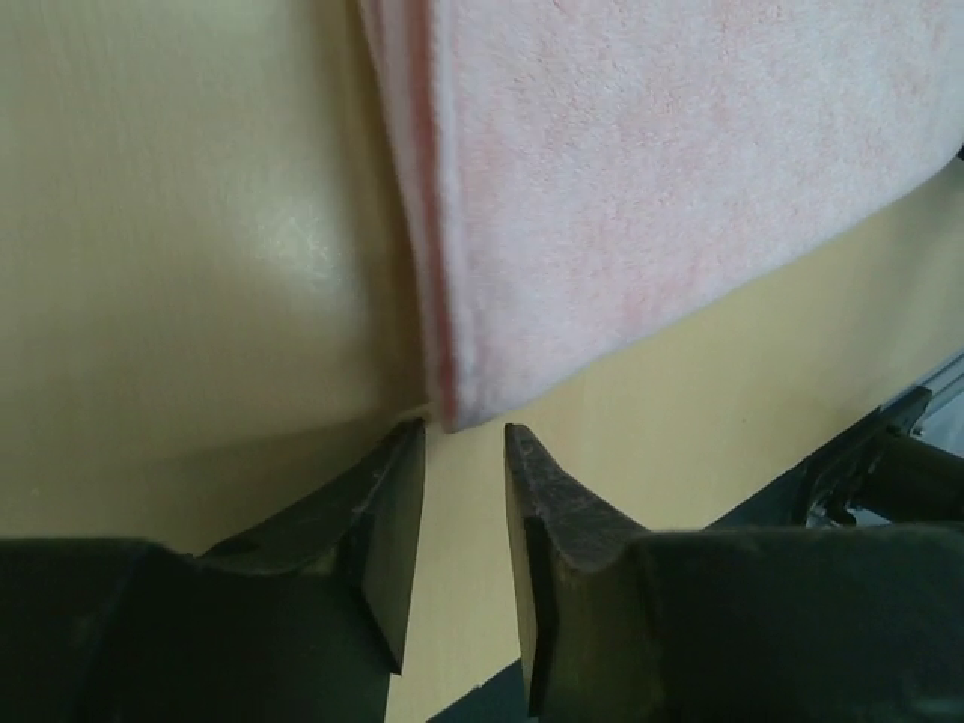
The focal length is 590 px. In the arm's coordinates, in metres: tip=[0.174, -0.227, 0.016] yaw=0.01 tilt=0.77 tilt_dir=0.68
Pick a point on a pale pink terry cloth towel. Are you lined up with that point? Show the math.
Pale pink terry cloth towel: pixel (610, 161)
Going straight down, the gripper lands at: (460, 432)
Offset right in the picture ≈ 0.049 m
Offset up in the picture ≈ 0.063 m
Picture right, in the arm's axes = (cos(yaw), sin(yaw)) = (cos(0.01), sin(0.01)) = (1.000, 0.010)
Picture up, in the arm's axes = (-sin(yaw), cos(yaw)) = (-0.010, 1.000)
Move = offset right * picture right + offset up * picture up = 0.049 * (1.000, 0.010) + 0.063 * (-0.010, 1.000) = (0.048, 0.063) m
New position = tip + move = (0.174, -0.227) + (0.048, 0.063) = (0.222, -0.164) m
Length of the move = sqrt(0.048^2 + 0.063^2) = 0.079 m
Lined up (within 0.02 m)? 0.079 >= 0.02, so no
